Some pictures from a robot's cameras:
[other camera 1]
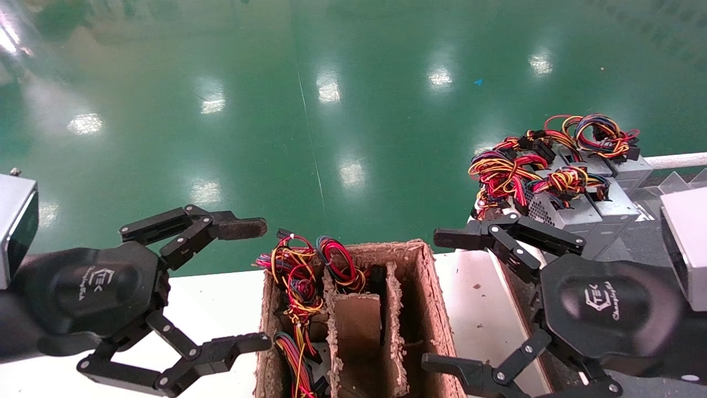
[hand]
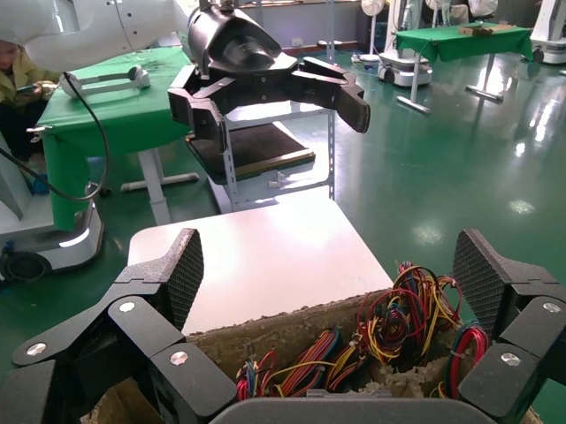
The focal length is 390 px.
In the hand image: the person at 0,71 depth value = 1.90 m
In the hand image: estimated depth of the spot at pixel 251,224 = 1.05 m
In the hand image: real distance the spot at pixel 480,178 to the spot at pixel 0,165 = 2.69 m
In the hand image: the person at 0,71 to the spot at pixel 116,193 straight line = 0.96 m
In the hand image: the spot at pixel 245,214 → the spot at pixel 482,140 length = 2.61 m
